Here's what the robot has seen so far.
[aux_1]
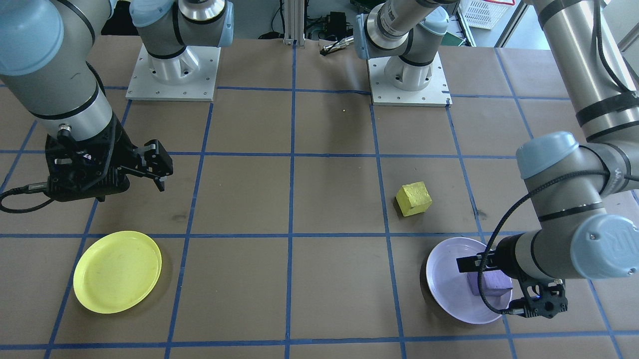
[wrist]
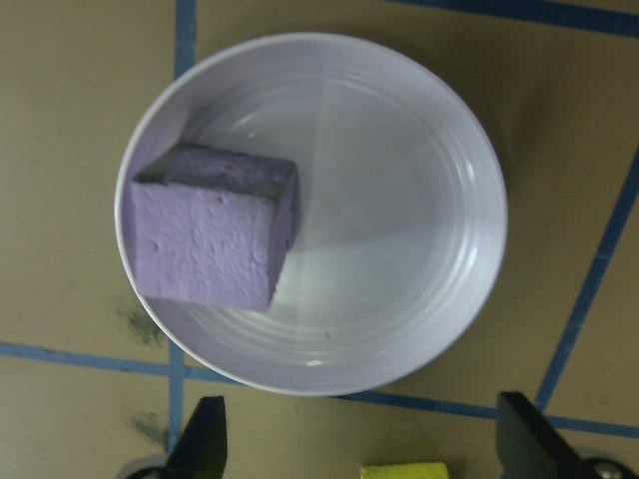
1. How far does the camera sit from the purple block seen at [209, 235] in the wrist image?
7.7 in
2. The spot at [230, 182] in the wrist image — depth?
7.8 in
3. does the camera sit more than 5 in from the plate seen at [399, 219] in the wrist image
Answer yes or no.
Yes
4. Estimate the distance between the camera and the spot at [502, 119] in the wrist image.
9.3 in
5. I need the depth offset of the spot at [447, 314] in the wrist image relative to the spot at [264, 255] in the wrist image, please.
2.4 in
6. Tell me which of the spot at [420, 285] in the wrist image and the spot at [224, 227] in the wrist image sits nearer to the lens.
The spot at [224, 227] in the wrist image
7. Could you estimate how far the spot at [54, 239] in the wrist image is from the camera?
10.6 in
